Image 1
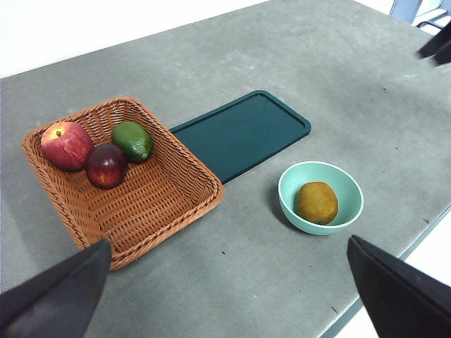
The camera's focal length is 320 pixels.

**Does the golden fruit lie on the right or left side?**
right

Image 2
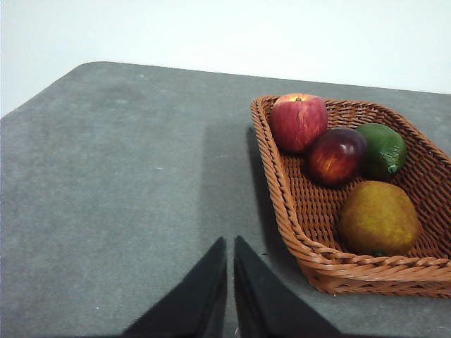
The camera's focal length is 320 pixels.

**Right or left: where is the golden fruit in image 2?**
right

